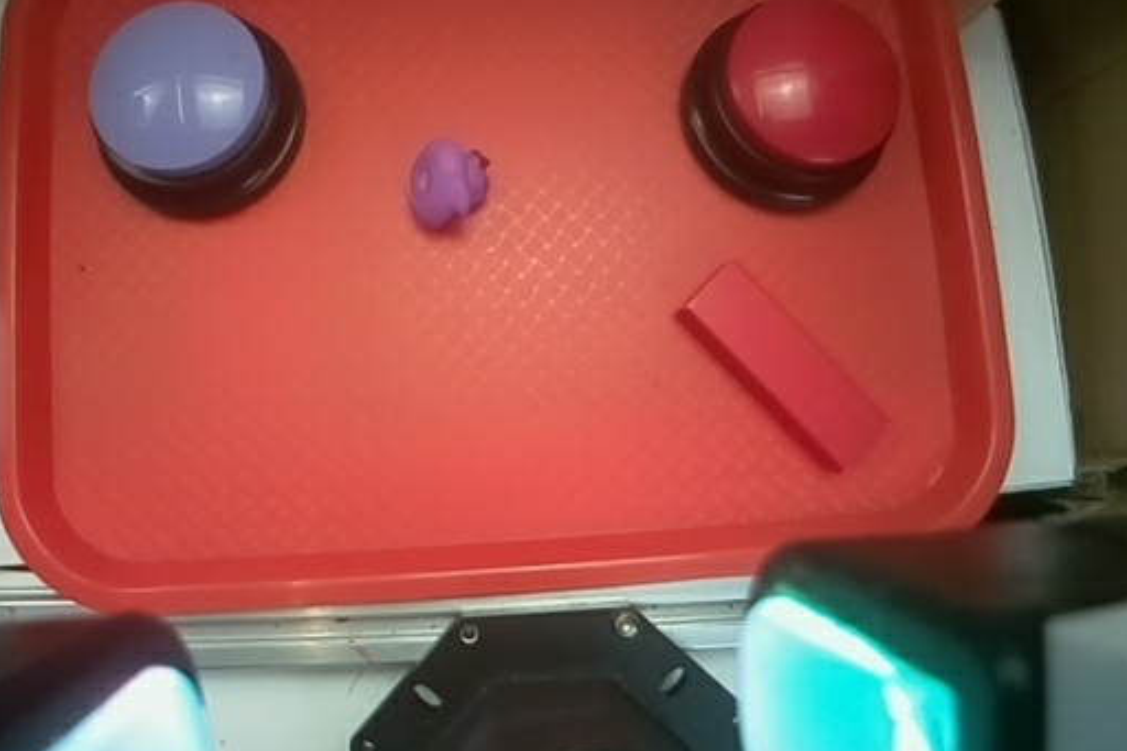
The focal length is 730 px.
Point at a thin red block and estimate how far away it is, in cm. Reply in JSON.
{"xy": [784, 364], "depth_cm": 28.4}
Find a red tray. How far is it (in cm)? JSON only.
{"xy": [478, 498], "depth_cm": 28.3}
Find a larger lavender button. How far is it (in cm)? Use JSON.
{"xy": [192, 100], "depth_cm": 25.8}
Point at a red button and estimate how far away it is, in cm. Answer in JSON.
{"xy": [791, 95], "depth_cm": 27.4}
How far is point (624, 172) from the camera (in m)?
0.29
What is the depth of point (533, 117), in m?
0.29
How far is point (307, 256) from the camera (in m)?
0.29
